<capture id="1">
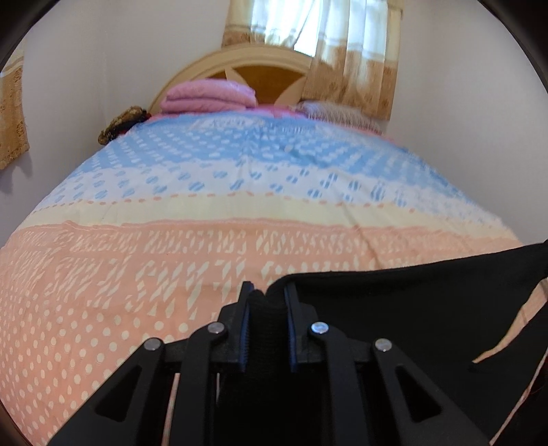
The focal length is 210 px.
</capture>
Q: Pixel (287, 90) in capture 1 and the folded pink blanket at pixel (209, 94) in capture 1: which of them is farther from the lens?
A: Pixel (287, 90) in capture 1
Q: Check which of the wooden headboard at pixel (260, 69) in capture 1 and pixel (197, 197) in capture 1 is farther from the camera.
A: The wooden headboard at pixel (260, 69) in capture 1
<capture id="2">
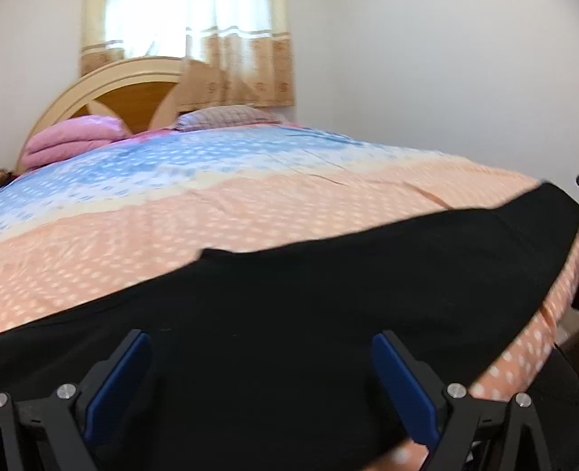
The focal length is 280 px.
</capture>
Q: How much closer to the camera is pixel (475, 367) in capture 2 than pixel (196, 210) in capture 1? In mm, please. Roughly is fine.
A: 166 mm
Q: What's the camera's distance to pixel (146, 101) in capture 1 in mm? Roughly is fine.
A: 1247 mm
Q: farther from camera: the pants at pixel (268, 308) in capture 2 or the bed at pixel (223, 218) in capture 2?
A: The bed
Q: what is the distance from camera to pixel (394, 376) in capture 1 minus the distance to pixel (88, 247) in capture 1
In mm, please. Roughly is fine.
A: -167 mm
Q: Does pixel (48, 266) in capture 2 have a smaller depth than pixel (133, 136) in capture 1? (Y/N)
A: Y
